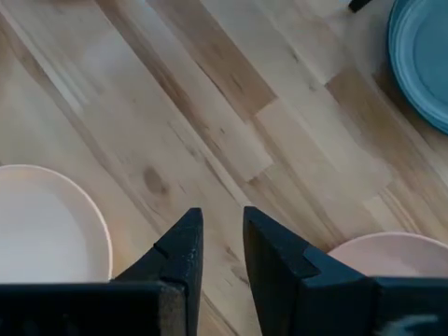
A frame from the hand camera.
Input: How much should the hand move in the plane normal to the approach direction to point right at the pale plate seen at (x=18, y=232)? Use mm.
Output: left: 194 millimetres, then down: 116 millimetres
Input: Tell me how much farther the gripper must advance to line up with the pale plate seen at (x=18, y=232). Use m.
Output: 0.17 metres
